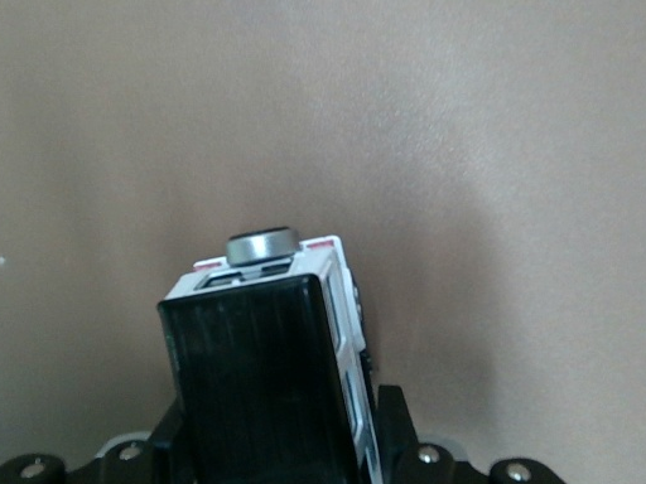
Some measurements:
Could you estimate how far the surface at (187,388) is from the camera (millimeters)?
Approximately 126 millimeters
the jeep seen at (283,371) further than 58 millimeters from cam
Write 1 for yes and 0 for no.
1
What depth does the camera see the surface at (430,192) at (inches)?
Approximately 6.5 inches
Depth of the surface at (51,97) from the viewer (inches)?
Approximately 7.1 inches
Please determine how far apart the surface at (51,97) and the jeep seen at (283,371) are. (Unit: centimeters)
Approximately 13.7 centimeters
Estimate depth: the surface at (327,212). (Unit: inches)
Approximately 6.7 inches
